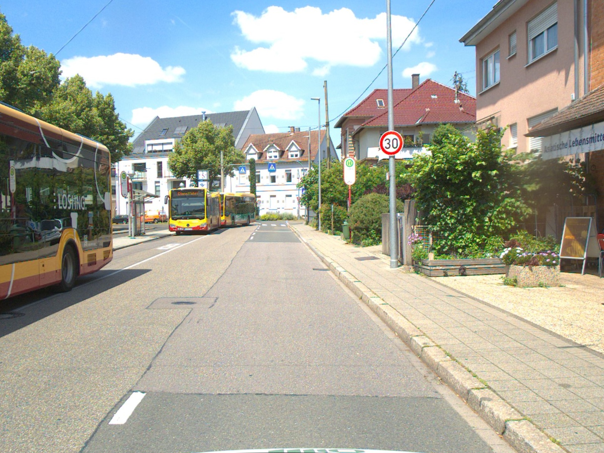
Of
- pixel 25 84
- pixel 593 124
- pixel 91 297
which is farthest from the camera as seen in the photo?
pixel 25 84

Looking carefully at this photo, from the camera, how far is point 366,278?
44.9 feet

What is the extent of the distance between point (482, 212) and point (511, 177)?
102 centimetres

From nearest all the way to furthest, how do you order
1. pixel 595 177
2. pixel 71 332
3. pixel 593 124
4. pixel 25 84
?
pixel 71 332
pixel 593 124
pixel 595 177
pixel 25 84

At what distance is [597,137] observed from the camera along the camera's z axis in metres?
11.8

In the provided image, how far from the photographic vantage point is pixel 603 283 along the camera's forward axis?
38.2 ft

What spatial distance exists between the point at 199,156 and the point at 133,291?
2299 inches

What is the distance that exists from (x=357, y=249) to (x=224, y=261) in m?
5.37

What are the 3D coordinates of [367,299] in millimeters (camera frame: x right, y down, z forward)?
(1201, 1284, 11257)

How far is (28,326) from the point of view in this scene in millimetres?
8546

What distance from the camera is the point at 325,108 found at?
1715 inches

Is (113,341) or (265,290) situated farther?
(265,290)

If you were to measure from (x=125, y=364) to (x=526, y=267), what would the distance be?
25.6ft

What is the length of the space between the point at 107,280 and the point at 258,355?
8.93 meters

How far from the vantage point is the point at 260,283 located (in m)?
13.8

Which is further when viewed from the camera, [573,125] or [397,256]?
[397,256]

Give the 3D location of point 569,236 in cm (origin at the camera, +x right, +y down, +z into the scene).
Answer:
(587, 22, 1354)

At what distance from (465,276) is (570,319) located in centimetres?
526

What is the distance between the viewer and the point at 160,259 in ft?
68.3

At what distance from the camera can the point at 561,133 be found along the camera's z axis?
43.5ft

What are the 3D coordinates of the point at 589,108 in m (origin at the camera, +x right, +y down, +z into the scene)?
(5.76, -2.27, 12.40)

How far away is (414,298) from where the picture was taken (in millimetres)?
10518

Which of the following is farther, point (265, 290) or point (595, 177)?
point (595, 177)
